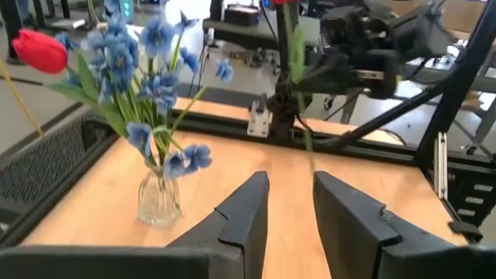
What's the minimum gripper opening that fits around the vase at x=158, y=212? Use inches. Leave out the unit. 2.4
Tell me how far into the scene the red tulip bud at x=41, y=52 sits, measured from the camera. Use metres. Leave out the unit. 0.292
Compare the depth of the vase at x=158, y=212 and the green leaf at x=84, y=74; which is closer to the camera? green leaf
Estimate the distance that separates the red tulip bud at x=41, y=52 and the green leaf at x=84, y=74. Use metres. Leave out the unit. 0.041
